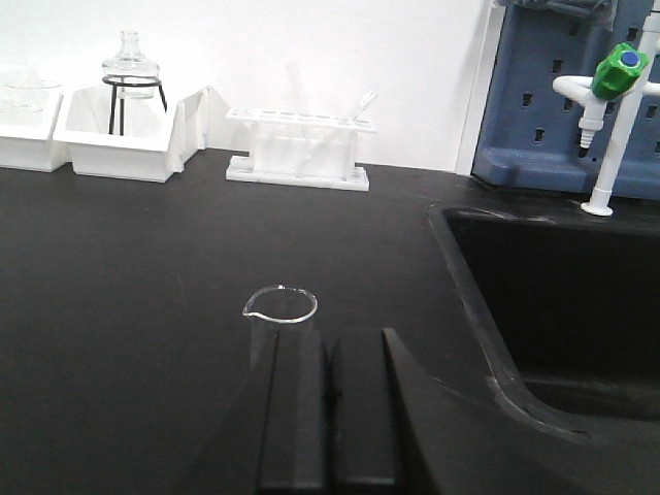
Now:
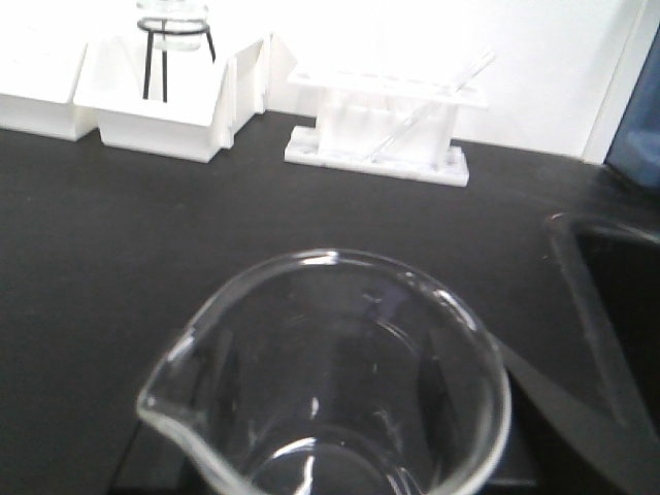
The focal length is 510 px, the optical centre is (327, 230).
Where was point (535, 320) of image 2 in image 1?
[414, 262]
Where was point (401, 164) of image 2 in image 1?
[318, 178]
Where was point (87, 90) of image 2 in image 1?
[62, 129]
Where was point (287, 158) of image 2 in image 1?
[228, 177]
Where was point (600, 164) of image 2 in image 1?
[468, 175]
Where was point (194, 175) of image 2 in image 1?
[154, 192]
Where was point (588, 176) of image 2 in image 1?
[458, 182]
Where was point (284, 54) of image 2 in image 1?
[219, 102]
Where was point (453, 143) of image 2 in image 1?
[357, 165]
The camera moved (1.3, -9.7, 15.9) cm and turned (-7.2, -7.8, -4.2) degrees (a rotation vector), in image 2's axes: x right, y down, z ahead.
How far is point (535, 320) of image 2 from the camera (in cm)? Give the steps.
Same point in image 1: (414, 262)
Lens distortion: small
Without the rotation = (414, 262) rotated by (7.2, 7.8, 4.2) degrees = (487, 207)
Disparity in y = 207 - 320 = -113 px
Pixels from centre = 207 - 230 = -23 px
Depth = (focal length * move down - pixels from centre * move ahead) / disparity = (510 * (-9.7) - (-23) * 15.9) / (-113) = (-4947 - (-365.7)) / (-113) = -4581.3 / (-113) = 40.5 cm
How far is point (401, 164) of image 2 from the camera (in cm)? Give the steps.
Same point in image 1: (318, 178)
Lens distortion: small
Without the rotation = (318, 178) rotated by (7.2, 7.8, 4.2) degrees = (395, 113)
Disparity in y = 113 - 164 = -51 px
Pixels from centre = 113 - 230 = -117 px
Depth = (focal length * move down - pixels from centre * move ahead) / disparity = (510 * (-9.7) - (-117) * 15.9) / (-51) = (-4947 - (-1860.3)) / (-51) = -3086.7 / (-51) = 60.5 cm
